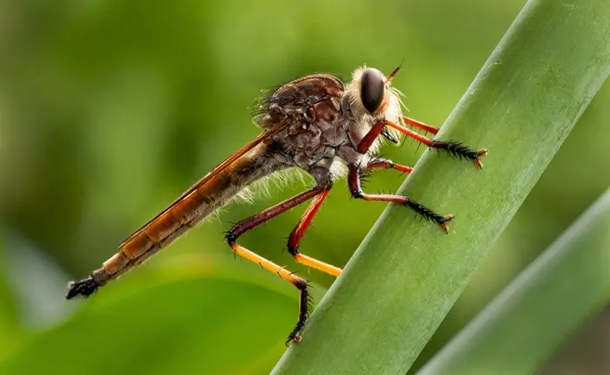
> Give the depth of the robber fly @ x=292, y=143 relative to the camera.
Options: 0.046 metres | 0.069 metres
0.069 metres
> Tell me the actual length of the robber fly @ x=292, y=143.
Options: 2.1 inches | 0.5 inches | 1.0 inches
1.0 inches
